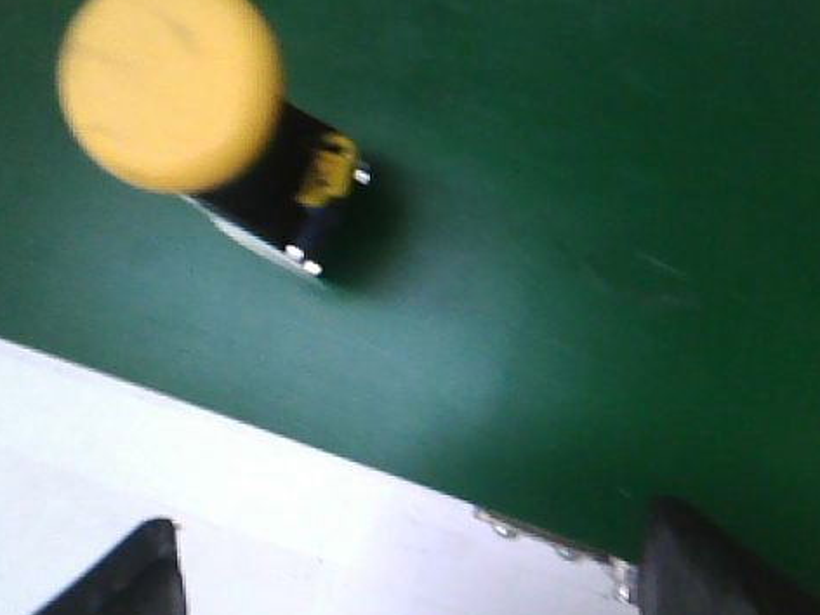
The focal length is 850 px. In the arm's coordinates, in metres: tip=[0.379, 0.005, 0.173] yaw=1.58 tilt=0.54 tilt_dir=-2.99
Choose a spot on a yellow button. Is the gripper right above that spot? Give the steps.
Yellow button: at (171, 79)
Spot straight below the gripper: (466, 529)
Offset right in the image: about -0.034 m
Offset up in the image: about 0.071 m
Image right, in the arm's axes = (cos(yaw), sin(yaw)) = (cos(1.58), sin(1.58)) = (-0.009, 1.000)
Image up, in the arm's axes = (-sin(yaw), cos(yaw)) = (-1.000, -0.009)
Move = offset right * image right + offset up * image up = -0.034 * (-0.009, 1.000) + 0.071 * (-1.000, -0.009) = (-0.071, -0.035) m
Goal = tip + move = (0.379, 0.005) + (-0.071, -0.035) = (0.308, -0.030) m
Length of the move = sqrt((-0.071)^2 + (-0.035)^2) = 0.079 m
Lined up (within 0.02 m)? 0.079 >= 0.02, so no
